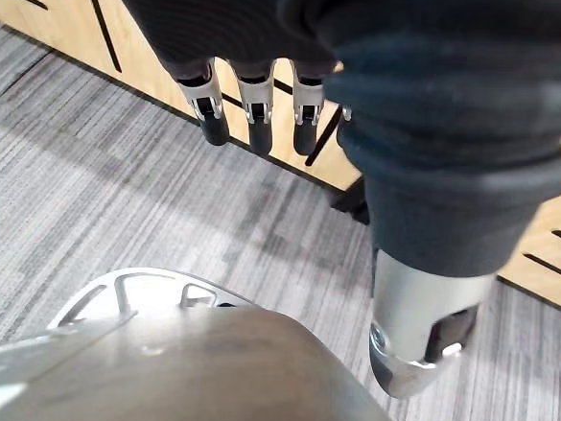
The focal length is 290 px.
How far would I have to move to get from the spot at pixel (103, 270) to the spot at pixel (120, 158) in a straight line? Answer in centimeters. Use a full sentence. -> A straight line from the spot at pixel (103, 270) to the spot at pixel (120, 158) would be 25.4 centimetres long.
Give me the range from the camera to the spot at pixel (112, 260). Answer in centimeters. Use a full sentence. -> Seen from the camera, the spot at pixel (112, 260) lies at a depth of 57.0 centimetres.
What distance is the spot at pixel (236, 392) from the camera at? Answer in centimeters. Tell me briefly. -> The depth of the spot at pixel (236, 392) is 11.6 centimetres.
